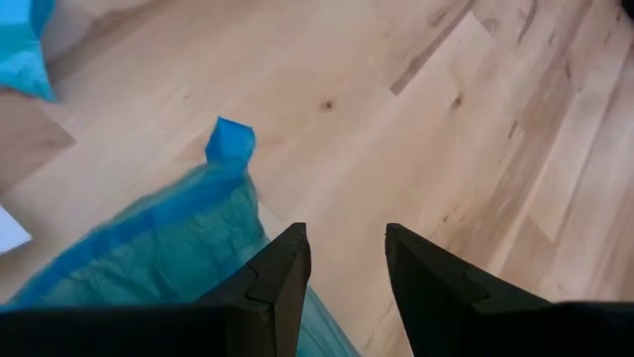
- L/R offset to the blue wad seen at <155, 257>: 0.068 meters to the left
